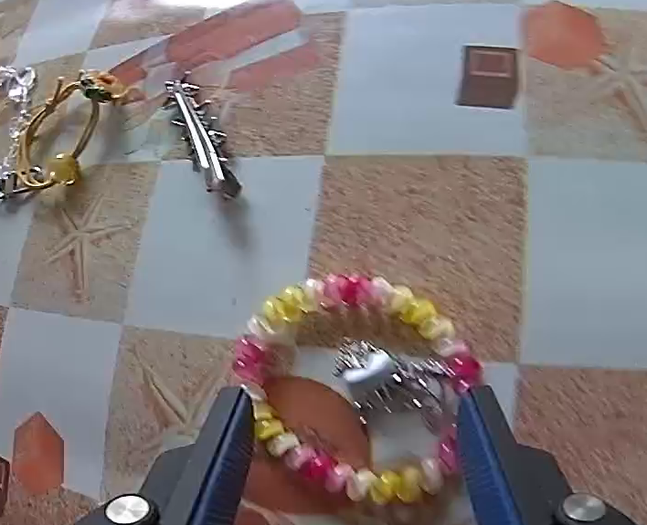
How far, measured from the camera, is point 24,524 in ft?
0.602

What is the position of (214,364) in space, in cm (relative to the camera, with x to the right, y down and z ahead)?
(-3.5, 3.3, 17.8)

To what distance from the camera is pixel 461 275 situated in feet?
0.532

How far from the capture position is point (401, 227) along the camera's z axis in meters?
0.172

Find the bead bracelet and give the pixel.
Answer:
(359,393)

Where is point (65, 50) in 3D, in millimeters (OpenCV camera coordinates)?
(-135, -109, 255)

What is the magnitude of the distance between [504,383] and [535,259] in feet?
0.123

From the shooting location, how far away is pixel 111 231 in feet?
0.679

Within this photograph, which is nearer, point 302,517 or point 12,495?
point 302,517

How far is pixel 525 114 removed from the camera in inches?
6.71

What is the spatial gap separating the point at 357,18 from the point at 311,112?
45mm

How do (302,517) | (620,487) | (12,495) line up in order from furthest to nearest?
(12,495) → (302,517) → (620,487)

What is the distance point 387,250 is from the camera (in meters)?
0.171

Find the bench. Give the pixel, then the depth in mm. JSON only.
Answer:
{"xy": [633, 224], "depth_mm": 150}

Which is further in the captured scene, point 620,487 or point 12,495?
point 12,495

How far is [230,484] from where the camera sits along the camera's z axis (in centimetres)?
9.5

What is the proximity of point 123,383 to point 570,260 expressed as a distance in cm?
15.2

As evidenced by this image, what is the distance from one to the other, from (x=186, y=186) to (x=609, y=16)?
0.551 feet

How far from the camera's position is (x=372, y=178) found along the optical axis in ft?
0.591
